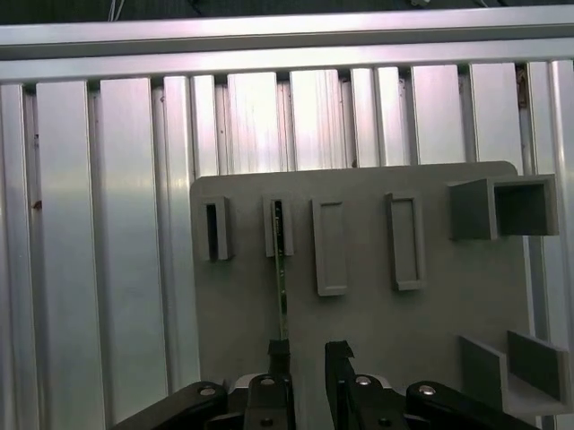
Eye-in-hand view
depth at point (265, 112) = 8.9 inches
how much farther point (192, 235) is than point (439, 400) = 4.6 inches
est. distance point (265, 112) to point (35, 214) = 6.3 inches
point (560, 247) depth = 9.1 inches
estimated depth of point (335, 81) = 9.0 inches
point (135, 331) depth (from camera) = 8.6 inches
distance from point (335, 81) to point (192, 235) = 5.3 inches
